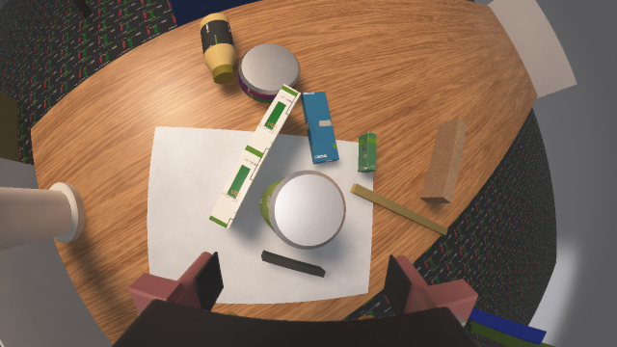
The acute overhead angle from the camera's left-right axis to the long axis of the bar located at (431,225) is 23°.
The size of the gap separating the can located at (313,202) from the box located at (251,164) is 2 centimetres.
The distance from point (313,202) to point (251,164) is 8 centimetres.
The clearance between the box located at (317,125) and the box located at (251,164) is 2 centimetres.
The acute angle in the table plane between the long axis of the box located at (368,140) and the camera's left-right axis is 86°.
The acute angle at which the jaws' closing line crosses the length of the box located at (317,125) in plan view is 79°.
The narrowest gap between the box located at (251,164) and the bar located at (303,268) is 5 centimetres.
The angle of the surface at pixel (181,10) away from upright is 0°.
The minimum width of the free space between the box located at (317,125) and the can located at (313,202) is 4 centimetres.
